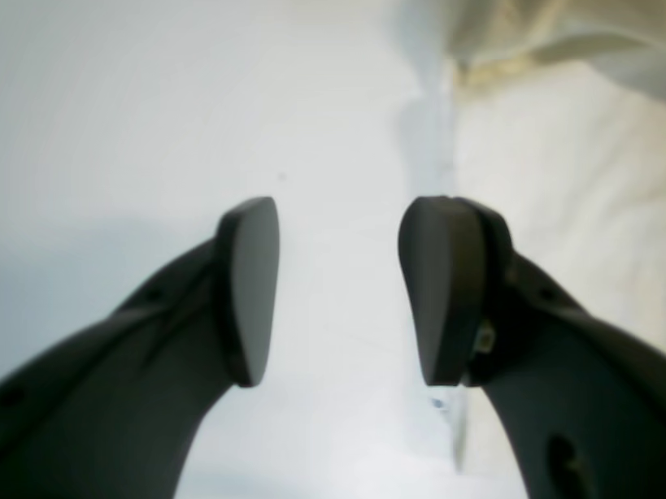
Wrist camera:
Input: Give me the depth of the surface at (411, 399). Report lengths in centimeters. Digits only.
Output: 18.7
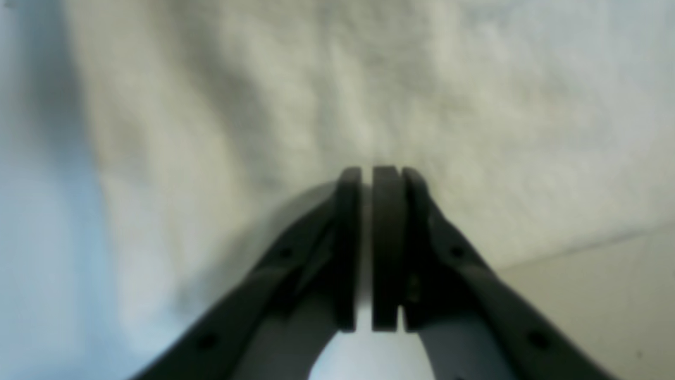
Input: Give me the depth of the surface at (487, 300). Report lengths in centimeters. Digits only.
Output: 6.7
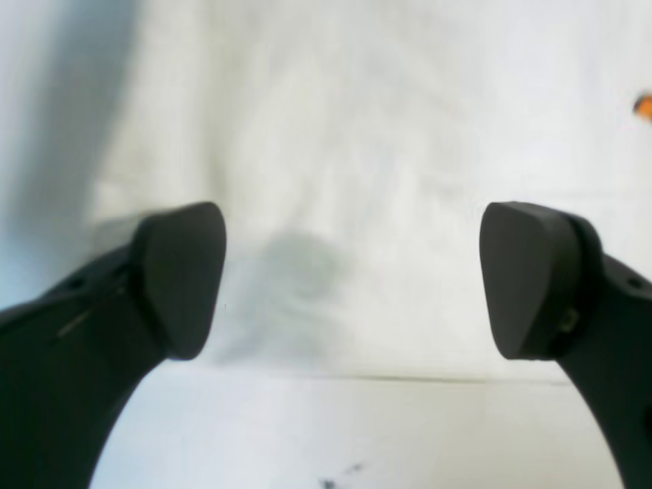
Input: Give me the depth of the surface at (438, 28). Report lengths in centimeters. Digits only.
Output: 17.7
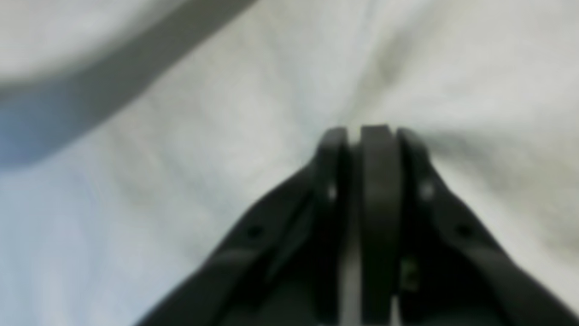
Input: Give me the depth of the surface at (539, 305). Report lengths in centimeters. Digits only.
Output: 6.2
